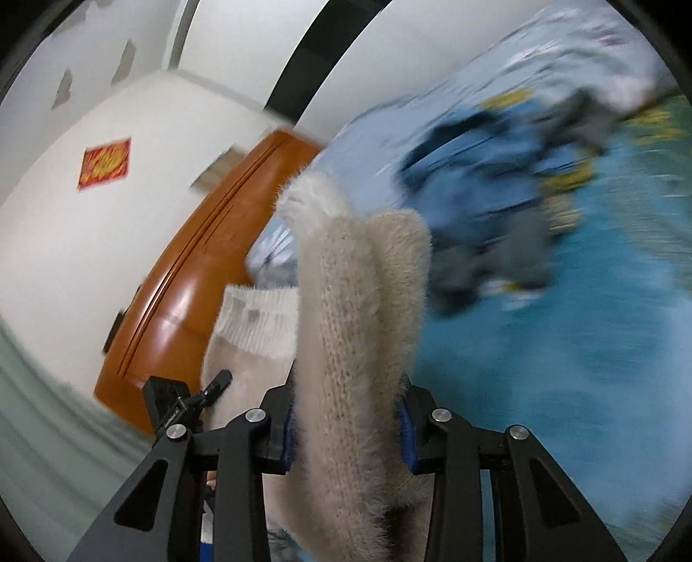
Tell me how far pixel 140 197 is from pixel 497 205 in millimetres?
1591

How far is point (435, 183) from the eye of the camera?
0.33 metres

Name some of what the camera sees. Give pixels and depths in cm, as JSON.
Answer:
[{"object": "orange wooden headboard", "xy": [195, 268], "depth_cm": 90.8}]

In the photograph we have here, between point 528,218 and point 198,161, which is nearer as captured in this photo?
point 528,218

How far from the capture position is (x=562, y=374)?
174 mm

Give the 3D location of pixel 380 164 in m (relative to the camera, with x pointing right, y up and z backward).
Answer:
(0.135, 0.505, -0.901)

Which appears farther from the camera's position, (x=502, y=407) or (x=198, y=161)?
(x=198, y=161)

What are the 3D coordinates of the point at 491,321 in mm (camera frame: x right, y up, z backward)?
(179, -28, -290)

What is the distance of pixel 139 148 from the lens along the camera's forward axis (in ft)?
3.56

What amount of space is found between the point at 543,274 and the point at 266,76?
2.00 metres

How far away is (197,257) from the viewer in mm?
927

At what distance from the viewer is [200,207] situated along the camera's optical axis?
101.8cm

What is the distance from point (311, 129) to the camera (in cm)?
164.6

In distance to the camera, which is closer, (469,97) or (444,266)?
(444,266)

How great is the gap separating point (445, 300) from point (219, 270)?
0.85 meters

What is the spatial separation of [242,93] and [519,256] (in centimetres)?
214.1

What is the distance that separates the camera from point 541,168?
25.8 centimetres

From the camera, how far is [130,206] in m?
1.03
